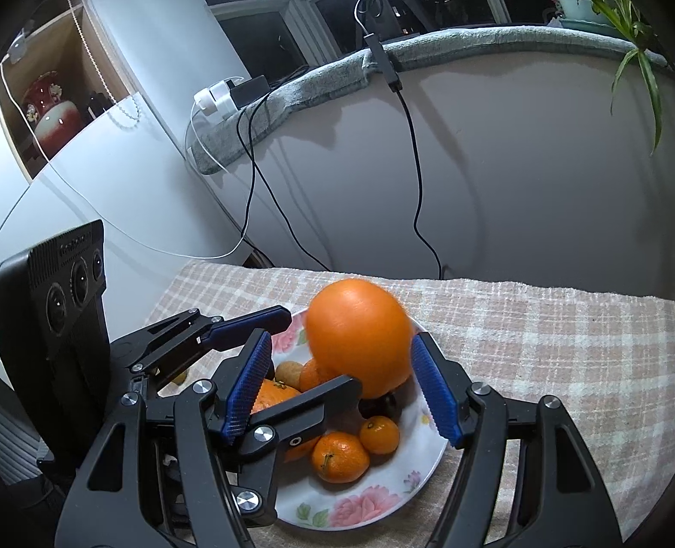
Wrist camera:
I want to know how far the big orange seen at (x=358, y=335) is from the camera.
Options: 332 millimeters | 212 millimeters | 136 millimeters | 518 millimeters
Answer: 136 millimeters
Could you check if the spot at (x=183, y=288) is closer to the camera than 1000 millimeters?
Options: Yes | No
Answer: Yes
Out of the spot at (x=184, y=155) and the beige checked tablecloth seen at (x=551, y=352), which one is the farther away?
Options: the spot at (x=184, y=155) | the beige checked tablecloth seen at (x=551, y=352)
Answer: the spot at (x=184, y=155)
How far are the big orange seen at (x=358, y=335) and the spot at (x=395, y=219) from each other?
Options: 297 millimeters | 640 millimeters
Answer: 297 millimeters
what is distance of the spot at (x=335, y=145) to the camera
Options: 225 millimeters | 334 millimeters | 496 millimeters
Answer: 334 millimeters
